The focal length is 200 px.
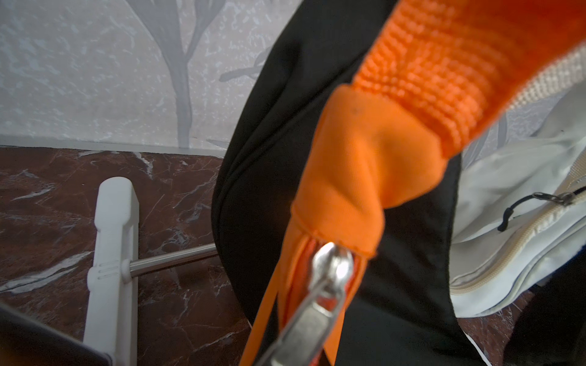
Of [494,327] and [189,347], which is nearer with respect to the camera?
[189,347]

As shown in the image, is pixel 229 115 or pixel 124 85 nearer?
pixel 124 85

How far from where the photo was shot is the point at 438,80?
4.9 cm

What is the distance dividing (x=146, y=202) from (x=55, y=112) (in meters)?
0.193

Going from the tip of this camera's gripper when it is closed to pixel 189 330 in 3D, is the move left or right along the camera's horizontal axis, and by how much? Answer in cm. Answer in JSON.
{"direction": "left", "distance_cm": 11.0}

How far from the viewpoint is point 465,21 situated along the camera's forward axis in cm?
4.6

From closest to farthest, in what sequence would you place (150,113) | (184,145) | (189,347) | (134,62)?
1. (189,347)
2. (134,62)
3. (150,113)
4. (184,145)

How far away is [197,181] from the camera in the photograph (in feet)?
1.144

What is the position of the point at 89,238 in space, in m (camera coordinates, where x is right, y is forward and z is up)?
(-0.242, 0.245, -0.063)

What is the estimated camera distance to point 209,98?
36.3 cm

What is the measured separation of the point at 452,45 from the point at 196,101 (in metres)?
0.388

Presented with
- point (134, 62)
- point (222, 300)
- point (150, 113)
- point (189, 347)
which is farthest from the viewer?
point (150, 113)

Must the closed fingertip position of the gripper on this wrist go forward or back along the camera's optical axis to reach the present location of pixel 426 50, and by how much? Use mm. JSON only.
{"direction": "back", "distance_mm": 46}

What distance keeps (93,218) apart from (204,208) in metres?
0.131

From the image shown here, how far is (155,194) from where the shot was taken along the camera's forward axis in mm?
309

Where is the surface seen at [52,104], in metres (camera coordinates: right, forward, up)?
(-0.351, 0.300, 0.107)

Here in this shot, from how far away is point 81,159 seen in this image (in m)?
0.306

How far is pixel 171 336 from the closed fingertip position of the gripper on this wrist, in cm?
19.9

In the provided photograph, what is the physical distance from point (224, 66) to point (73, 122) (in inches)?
9.97

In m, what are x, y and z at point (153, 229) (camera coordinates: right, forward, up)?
(-0.186, 0.275, -0.059)

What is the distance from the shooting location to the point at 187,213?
1.004ft

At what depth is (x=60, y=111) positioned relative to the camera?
30.8cm

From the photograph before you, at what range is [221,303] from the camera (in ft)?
0.807

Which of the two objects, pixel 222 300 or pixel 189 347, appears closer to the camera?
pixel 189 347

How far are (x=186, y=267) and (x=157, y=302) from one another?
0.139 feet

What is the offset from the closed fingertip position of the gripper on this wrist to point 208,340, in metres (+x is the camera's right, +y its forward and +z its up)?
(-0.089, 0.126, -0.109)

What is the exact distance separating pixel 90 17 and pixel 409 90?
0.382 metres
